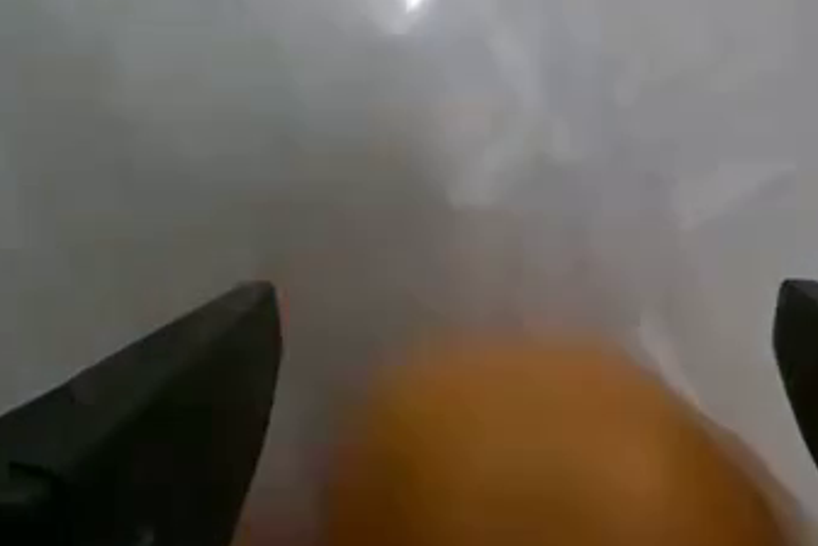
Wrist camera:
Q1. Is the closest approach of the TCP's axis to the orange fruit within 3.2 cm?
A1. Nope

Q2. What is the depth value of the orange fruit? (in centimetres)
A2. 14.5 cm

